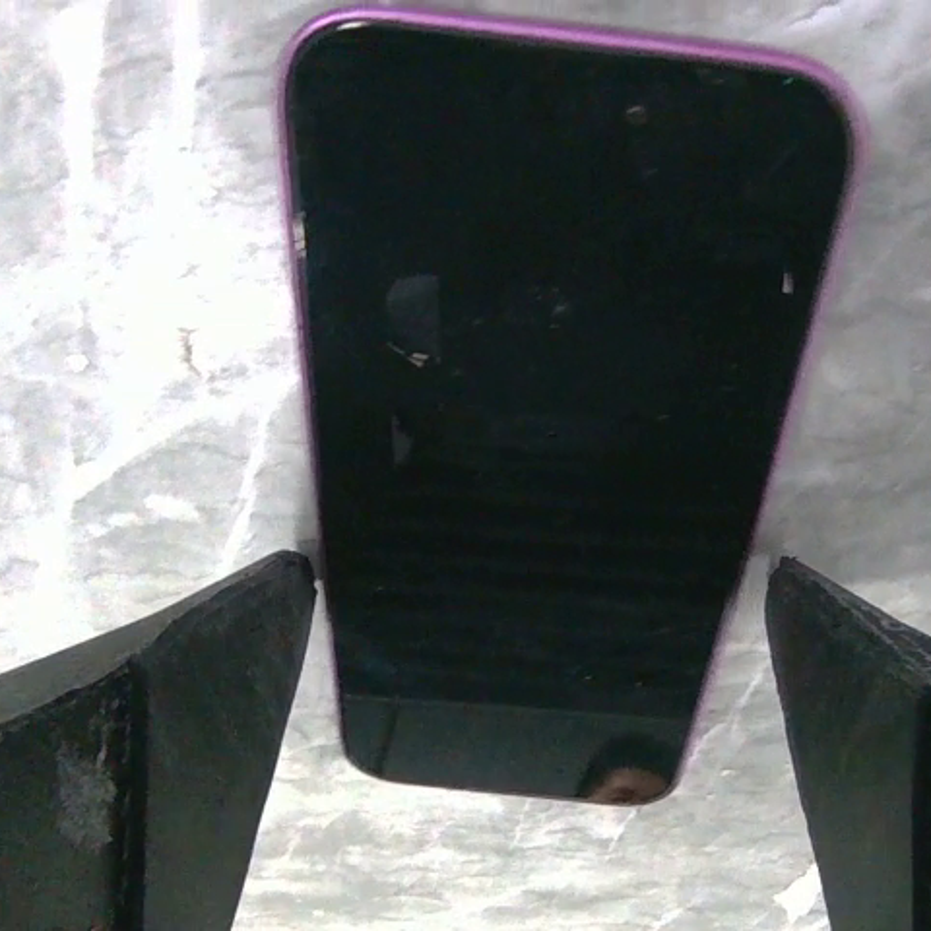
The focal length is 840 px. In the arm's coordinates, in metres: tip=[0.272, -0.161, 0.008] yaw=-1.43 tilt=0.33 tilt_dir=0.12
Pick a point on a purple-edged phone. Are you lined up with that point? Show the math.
Purple-edged phone: pixel (567, 408)
Spot straight below the gripper: (535, 568)
Gap right in the picture ≈ 0.006 m
Gap up in the picture ≈ 0.034 m
Picture right, in the arm's axes = (cos(yaw), sin(yaw)) = (cos(-1.43), sin(-1.43)) = (0.140, -0.990)
Picture up, in the arm's axes = (-sin(yaw), cos(yaw)) = (0.990, 0.140)
Move = gap right * picture right + gap up * picture up = 0.006 * (0.140, -0.990) + 0.034 * (0.990, 0.140) = (0.035, -0.001) m
New position = tip + move = (0.272, -0.161) + (0.035, -0.001) = (0.307, -0.162) m
Length of the move = sqrt(0.035^2 + (-0.001)^2) = 0.035 m
Lined up (within 0.02 m)? 0.035 >= 0.02, so no
